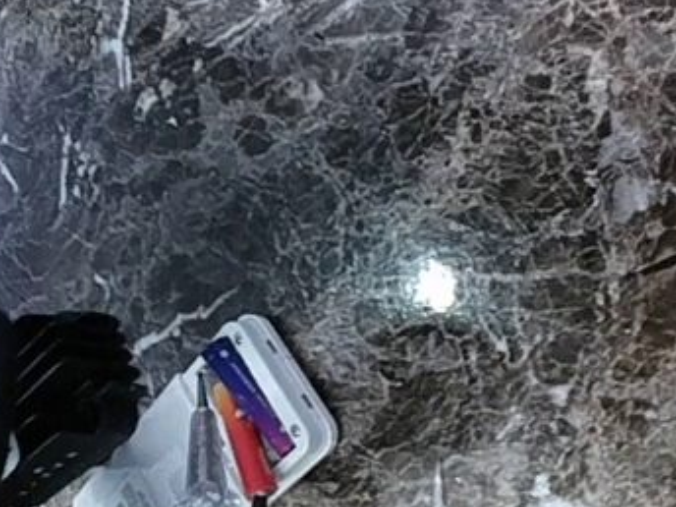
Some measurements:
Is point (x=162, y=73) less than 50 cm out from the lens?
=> Yes.
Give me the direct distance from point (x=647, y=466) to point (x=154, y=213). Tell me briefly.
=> roughly 20.5 cm
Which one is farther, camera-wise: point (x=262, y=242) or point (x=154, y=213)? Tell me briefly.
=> Point (x=154, y=213), I'd say.
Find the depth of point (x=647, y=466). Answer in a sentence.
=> Its depth is about 14.9 cm.
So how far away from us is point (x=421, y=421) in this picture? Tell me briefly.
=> 18.9 cm from the camera.
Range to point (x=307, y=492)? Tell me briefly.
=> Looks like 21.1 cm.
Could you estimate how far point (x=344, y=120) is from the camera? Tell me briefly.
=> Depth: 21.1 cm.
